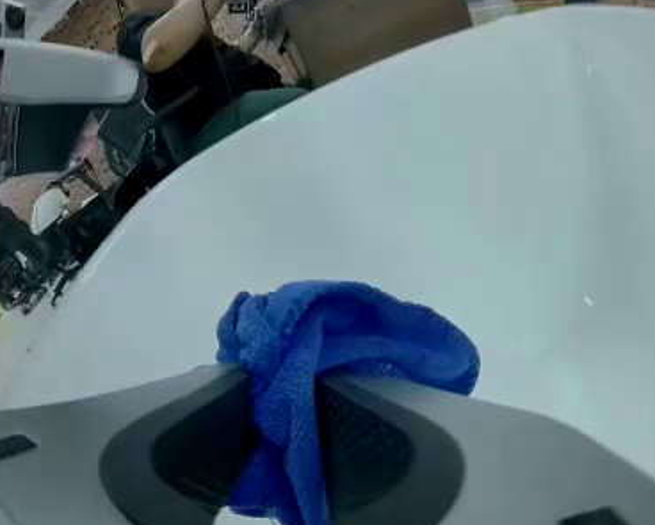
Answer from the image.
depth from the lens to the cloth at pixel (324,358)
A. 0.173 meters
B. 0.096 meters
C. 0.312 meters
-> B.
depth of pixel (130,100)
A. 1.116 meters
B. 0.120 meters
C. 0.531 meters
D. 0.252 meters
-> B.
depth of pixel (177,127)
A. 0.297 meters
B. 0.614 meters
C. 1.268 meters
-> B.
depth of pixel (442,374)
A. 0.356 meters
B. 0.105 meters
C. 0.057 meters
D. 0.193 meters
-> B.
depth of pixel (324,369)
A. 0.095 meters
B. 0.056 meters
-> A.
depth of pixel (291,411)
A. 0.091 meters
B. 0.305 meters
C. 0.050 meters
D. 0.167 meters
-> A.
